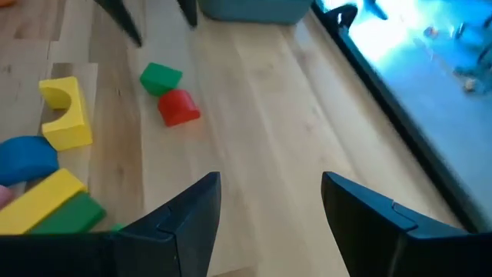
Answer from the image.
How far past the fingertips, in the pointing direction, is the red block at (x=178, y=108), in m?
around 0.155 metres
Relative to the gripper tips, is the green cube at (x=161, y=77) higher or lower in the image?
higher
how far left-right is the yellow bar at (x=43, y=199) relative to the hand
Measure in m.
left: 0.164 metres
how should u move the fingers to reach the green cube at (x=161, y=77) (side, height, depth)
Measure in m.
left: 0.107 metres, up: 0.023 metres, forward: 0.181 metres
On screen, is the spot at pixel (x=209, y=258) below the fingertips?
yes
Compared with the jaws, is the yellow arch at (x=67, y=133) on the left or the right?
left
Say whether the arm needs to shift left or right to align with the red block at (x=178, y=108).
left
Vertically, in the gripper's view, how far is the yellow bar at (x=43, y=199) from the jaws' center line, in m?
down: 0.051 metres
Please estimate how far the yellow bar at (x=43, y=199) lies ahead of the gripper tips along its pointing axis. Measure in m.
around 0.060 metres
